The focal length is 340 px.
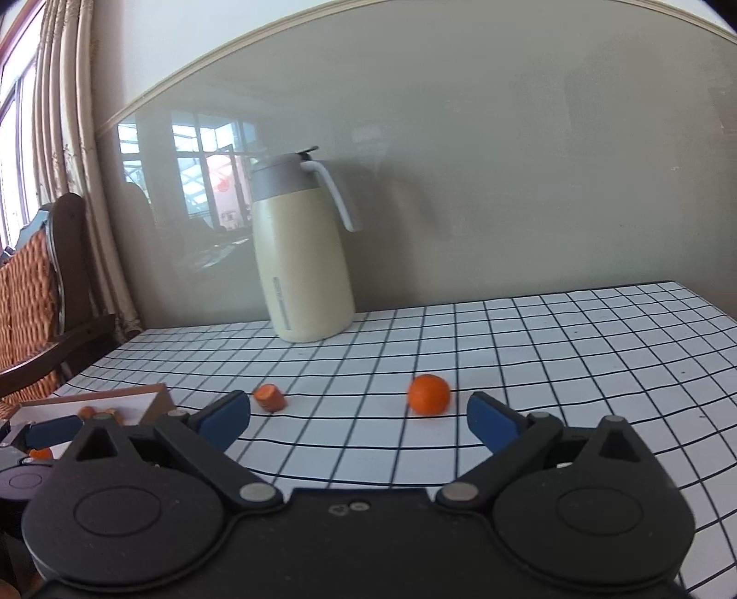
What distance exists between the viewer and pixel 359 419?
1.022 feet

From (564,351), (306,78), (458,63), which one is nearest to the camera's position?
(564,351)

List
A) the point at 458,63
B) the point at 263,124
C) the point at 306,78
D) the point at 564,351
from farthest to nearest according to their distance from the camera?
the point at 263,124, the point at 306,78, the point at 458,63, the point at 564,351

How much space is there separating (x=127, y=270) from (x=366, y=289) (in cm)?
63.0

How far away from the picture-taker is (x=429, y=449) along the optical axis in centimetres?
25.5

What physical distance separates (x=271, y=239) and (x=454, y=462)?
36.5 cm

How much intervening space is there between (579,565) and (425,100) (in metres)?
0.57

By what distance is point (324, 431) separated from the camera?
0.30 metres

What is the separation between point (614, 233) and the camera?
45.4 centimetres

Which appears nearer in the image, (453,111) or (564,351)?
(564,351)

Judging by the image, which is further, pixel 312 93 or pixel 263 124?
pixel 263 124

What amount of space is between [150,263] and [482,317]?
0.73 metres

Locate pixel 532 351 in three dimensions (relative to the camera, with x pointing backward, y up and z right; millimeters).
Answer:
(-354, -43, 193)

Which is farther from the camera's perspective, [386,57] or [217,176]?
[217,176]

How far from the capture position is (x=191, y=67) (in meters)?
0.52

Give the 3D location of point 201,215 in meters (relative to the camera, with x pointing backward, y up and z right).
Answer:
(-0.630, 0.199, -0.326)

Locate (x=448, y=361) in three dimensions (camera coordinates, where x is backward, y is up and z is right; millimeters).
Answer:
(-378, -53, 99)

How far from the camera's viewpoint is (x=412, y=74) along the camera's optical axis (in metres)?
0.45

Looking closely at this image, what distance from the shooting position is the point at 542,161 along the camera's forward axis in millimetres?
451

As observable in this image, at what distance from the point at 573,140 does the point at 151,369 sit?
79.2cm

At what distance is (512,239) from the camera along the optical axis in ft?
1.67

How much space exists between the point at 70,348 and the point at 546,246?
964 millimetres

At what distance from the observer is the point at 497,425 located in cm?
10.4
